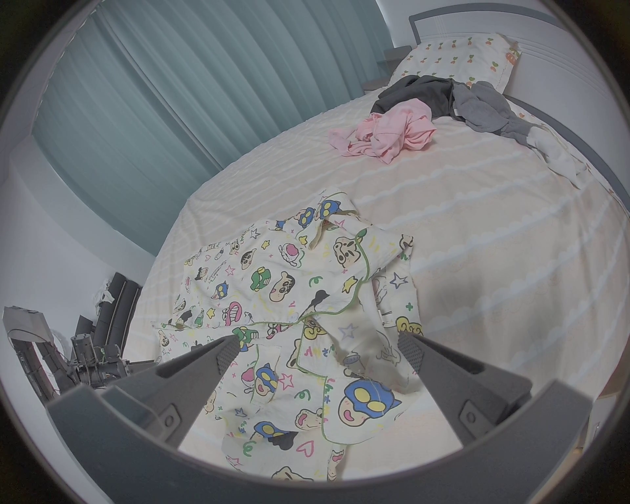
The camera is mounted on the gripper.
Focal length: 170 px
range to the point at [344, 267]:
0.233 m
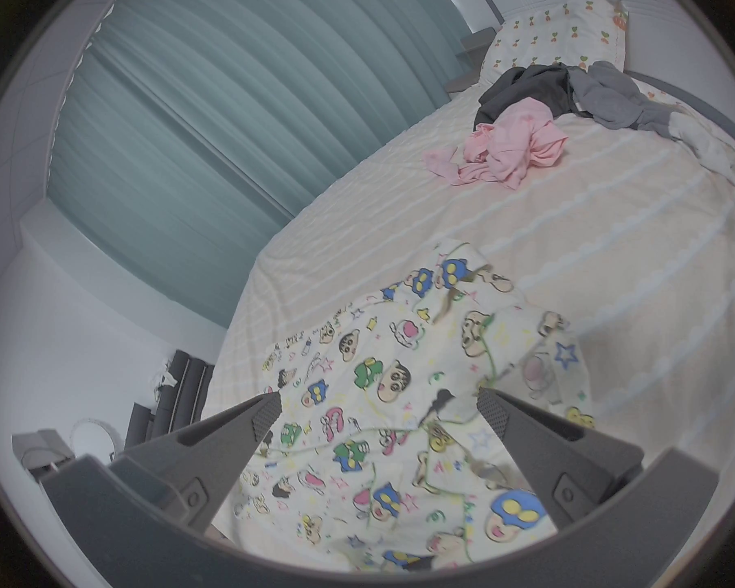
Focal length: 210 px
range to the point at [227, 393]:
0.595 m
